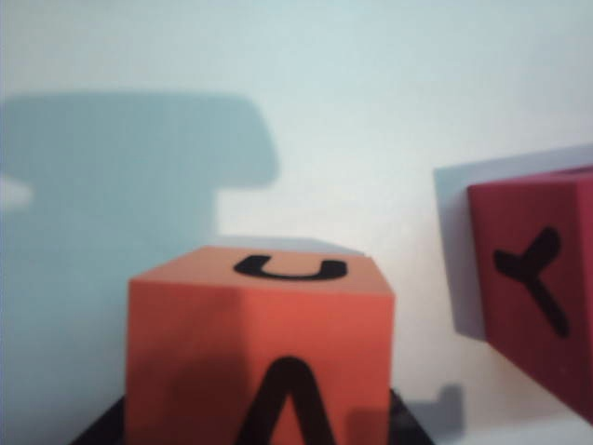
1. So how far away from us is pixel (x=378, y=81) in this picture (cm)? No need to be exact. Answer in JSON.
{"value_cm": 13}
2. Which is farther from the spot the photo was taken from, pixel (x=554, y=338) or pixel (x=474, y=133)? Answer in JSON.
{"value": "pixel (x=474, y=133)"}
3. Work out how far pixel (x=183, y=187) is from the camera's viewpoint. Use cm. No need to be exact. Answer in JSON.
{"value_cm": 13}
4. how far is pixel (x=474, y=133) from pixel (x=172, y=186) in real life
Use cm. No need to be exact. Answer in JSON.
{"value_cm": 10}
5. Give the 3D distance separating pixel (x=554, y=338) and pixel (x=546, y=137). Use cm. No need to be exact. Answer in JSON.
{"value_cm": 7}
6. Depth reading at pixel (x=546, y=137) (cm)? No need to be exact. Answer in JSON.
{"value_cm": 13}
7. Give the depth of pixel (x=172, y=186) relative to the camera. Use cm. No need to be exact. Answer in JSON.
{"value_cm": 13}
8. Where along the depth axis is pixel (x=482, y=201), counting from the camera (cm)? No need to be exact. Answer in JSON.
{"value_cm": 12}
